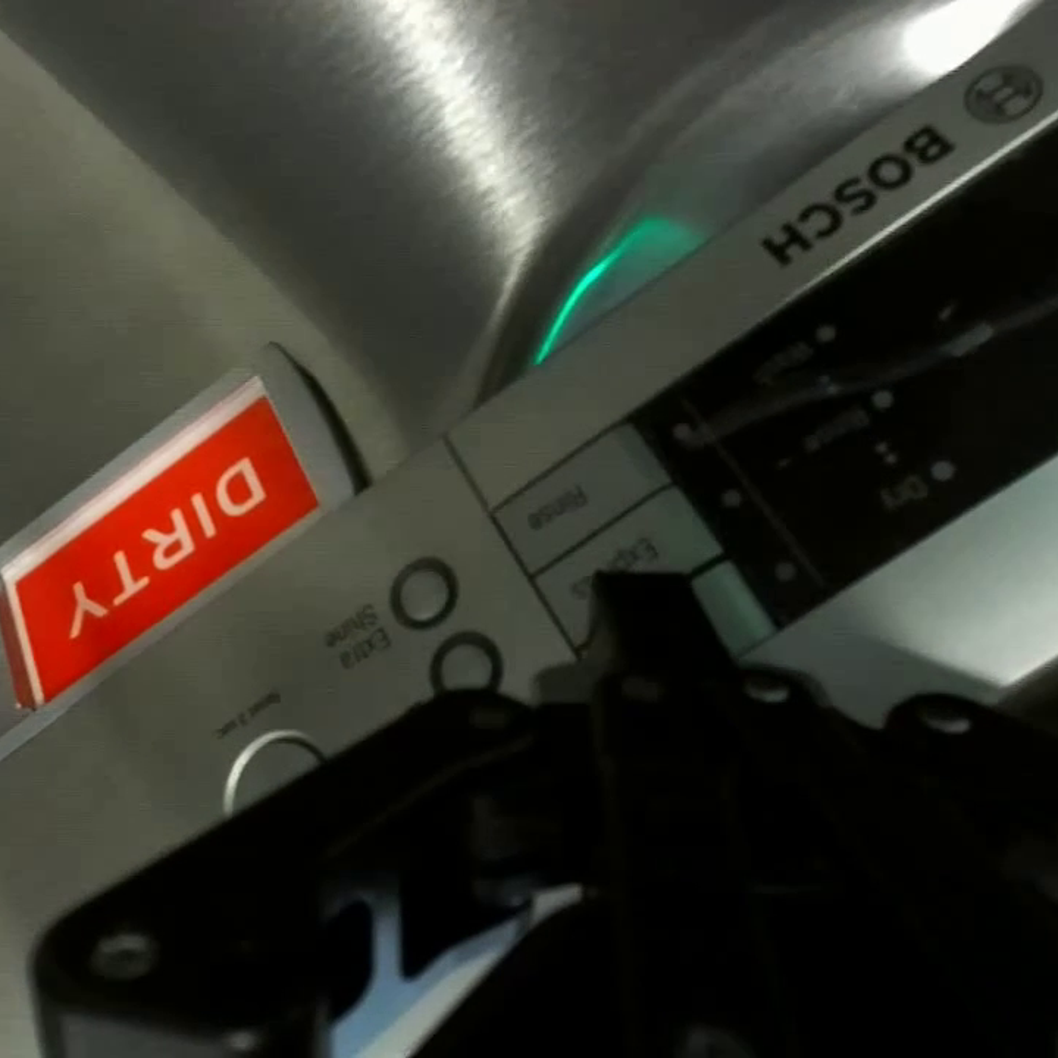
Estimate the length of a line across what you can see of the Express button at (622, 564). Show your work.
Physical size ≈ 2.9 cm
Edges: (550, 610), (700, 517)
Size in the image = sqrt((700 - 550)^2 + (610 - 517)^2) = 176 px
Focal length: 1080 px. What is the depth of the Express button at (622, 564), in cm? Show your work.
Distance from the camera = focal length * physical size / size in the image = 1080 * 2.9 / 176 = 17.8 cm
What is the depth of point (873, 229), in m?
0.182
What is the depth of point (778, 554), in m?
0.173
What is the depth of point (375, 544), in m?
0.202
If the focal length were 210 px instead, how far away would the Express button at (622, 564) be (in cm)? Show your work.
Distance from the camera = focal length * physical size / size in the image = 210 * 2.9 / 176 = 3.5 cm
